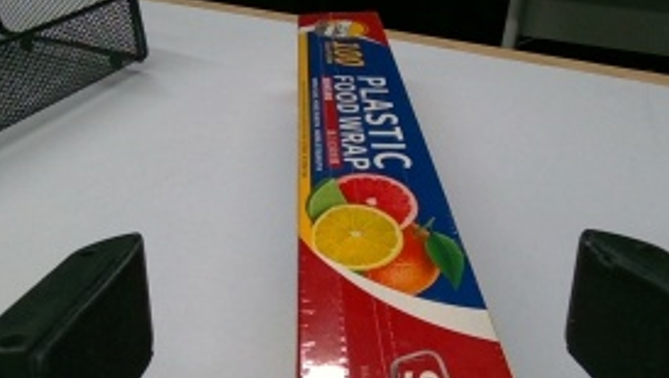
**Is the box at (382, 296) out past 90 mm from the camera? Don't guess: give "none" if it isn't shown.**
Yes.

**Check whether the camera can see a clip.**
No.

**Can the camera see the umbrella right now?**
No.

